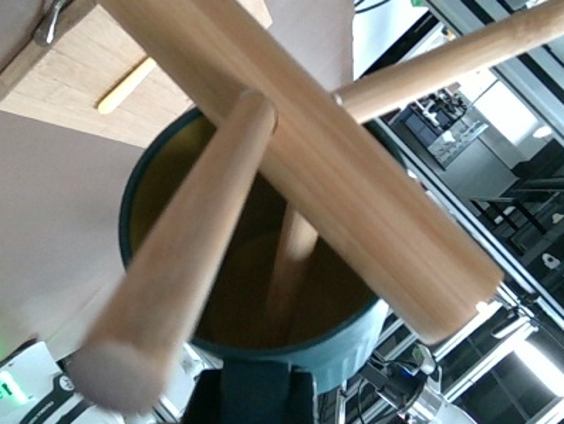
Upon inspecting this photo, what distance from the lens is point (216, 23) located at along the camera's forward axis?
0.403ft

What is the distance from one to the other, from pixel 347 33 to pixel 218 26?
1079mm

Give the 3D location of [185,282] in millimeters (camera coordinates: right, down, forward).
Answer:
(-12, 9, 71)

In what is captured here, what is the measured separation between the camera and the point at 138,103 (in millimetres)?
620

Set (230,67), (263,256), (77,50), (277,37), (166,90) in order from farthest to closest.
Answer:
1. (277,37)
2. (166,90)
3. (77,50)
4. (263,256)
5. (230,67)

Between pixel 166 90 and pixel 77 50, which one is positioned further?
pixel 166 90

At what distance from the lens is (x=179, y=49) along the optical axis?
124 millimetres

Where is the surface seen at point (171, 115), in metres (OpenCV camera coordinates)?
(-0.146, -0.127, 0.730)

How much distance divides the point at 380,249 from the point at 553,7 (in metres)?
0.078

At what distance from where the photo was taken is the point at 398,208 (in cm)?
11.9

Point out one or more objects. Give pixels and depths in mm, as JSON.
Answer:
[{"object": "post", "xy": [259, 108], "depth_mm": 116}]

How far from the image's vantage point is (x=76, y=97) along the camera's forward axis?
0.504 metres

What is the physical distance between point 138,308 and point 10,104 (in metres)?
0.432

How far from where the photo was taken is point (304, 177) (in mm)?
121

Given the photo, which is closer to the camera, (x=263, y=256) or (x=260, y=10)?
(x=263, y=256)

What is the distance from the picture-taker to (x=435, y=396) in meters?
1.011

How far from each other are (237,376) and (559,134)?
0.506 metres

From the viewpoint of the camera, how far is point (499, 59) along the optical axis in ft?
0.456
